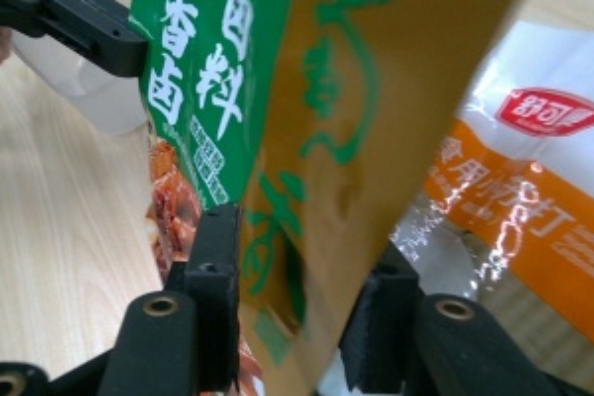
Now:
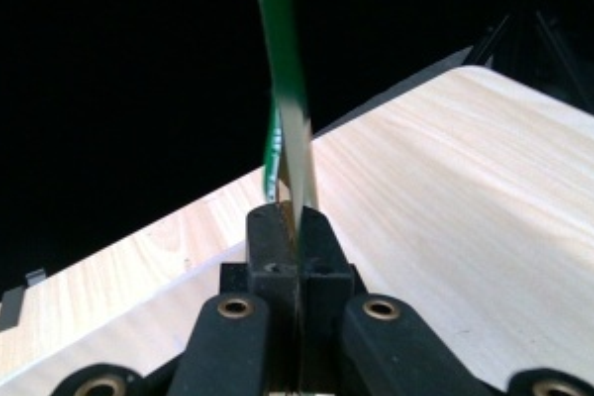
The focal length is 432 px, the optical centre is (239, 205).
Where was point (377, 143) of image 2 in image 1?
out of view
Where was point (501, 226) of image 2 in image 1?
out of view
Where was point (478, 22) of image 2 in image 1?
out of view
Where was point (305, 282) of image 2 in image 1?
on the gripper
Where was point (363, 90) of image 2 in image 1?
out of view
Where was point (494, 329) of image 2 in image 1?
out of view
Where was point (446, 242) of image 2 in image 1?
out of view
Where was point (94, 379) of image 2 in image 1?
on the gripper
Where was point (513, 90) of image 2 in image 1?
out of view
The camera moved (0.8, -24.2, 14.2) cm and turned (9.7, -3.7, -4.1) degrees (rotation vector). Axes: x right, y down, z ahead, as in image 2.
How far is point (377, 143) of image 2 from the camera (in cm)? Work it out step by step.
Match in image 1: out of view, so can't triangulate
Depth ≈ 40.4 cm
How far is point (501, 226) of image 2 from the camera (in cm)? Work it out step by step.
Match in image 1: out of view, so can't triangulate
Depth ≈ 30.5 cm
